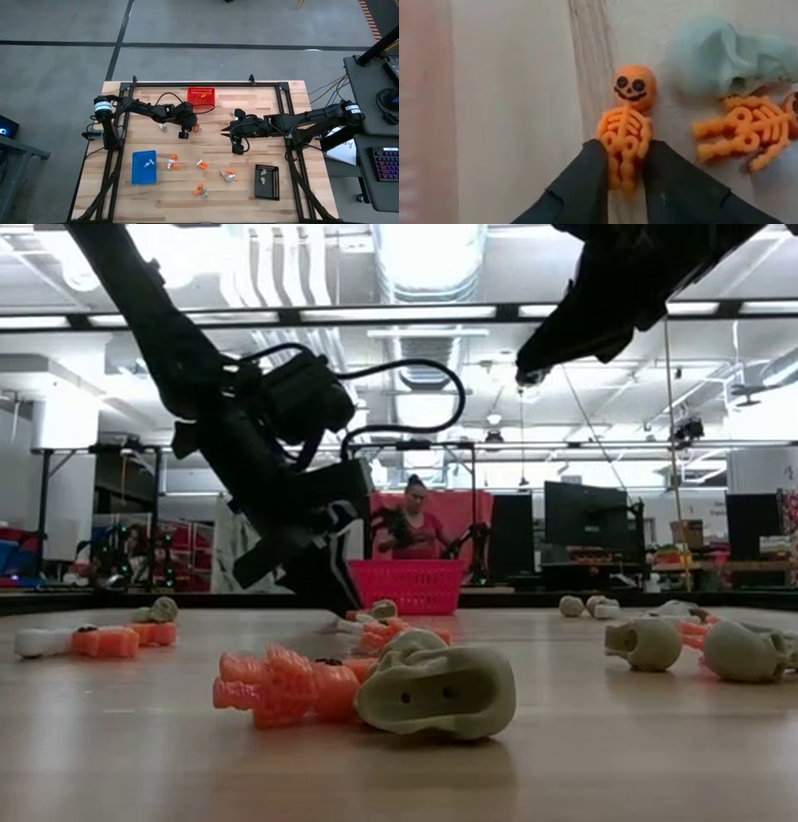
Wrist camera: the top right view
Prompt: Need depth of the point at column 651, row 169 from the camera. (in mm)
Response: 95

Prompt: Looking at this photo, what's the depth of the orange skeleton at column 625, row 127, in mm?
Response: 104

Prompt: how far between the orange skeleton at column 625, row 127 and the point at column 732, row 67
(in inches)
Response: 1.2

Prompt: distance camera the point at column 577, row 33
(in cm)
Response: 12.2

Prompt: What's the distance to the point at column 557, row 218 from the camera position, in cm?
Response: 6.5

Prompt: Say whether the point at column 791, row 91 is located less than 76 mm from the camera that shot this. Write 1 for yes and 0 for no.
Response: 0

